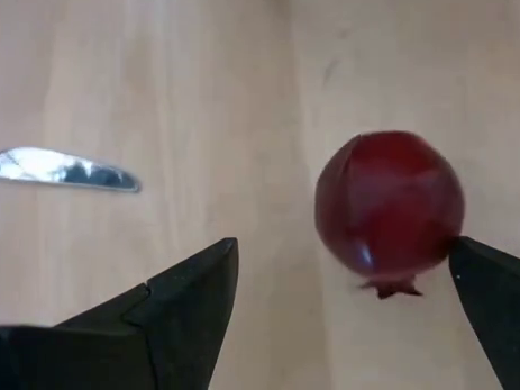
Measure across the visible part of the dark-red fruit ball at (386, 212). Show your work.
Real size ≈ 4.6 cm
Edges: (342, 262), (438, 153)
Size in the image = √((438 − 342)² + (262 − 153)²) = 145 px
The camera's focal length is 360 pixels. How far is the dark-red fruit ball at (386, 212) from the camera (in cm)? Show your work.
Distance = focal length × real size / size in the image = 360 × 4.6 / 145 = 11.4 cm
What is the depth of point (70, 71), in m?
0.199
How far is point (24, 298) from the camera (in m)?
0.171
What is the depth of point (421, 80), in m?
0.153
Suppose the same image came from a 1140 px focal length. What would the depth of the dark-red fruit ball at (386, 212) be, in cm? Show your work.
Distance = focal length × real size / size in the image = 1140 × 4.6 / 145 = 36.2 cm
